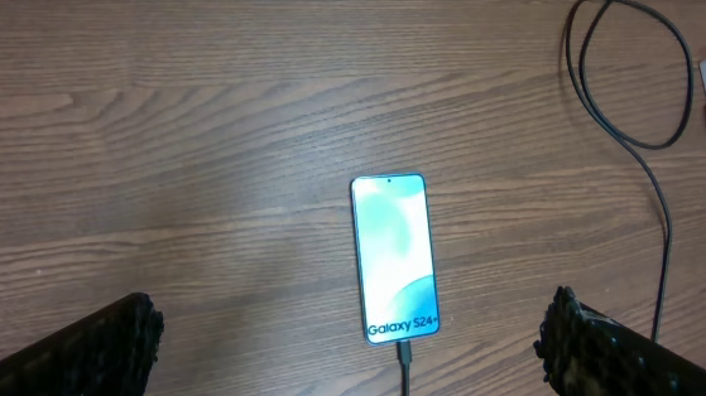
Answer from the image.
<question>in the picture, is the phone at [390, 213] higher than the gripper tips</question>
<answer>Yes.</answer>
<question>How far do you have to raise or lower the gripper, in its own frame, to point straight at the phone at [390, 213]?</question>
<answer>13.9 centimetres down.</answer>
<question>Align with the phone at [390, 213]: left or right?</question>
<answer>Right.</answer>
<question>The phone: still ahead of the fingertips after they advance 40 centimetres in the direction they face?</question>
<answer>No.</answer>
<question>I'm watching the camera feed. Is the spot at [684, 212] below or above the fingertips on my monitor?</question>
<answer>Above.</answer>
